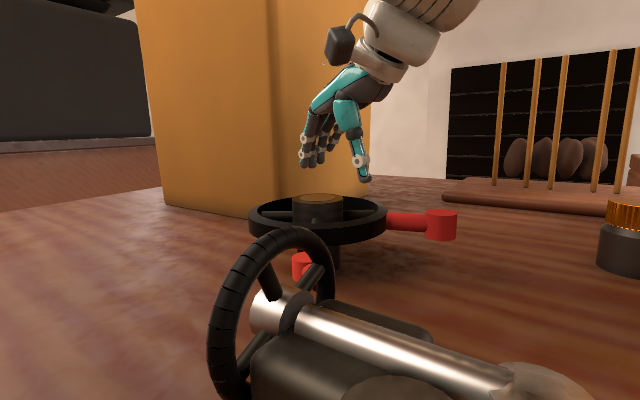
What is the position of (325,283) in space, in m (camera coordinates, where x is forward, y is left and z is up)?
(0.271, -0.004, -0.067)

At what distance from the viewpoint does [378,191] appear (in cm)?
99.6

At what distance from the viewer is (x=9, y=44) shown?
1905 millimetres

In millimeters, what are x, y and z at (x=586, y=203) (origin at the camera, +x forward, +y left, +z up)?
(673, -526, -7)

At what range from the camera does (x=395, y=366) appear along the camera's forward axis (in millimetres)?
177

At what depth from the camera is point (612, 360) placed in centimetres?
27.0

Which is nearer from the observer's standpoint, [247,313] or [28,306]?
[247,313]

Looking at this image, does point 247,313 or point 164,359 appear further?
point 247,313

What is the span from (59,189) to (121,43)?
3.596ft

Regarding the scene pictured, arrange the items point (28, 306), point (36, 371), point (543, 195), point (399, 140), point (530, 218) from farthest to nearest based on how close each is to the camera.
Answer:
point (399, 140) → point (543, 195) → point (530, 218) → point (28, 306) → point (36, 371)

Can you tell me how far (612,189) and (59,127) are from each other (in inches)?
106.53

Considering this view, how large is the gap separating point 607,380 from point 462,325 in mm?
106

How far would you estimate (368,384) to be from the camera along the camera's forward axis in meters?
0.159

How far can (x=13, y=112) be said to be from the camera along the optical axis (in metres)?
1.947

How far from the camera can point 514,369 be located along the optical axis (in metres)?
0.162

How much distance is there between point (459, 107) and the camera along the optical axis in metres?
2.711

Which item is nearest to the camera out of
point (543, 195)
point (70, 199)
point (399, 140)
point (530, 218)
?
point (530, 218)

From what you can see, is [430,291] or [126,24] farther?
[126,24]

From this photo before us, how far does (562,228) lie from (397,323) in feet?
1.786

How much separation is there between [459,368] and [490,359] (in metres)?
0.140

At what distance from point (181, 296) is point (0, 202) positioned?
2.132 metres

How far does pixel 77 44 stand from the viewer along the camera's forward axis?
2.167 m

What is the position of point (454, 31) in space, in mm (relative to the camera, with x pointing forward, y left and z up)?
(2694, -1064, 1333)
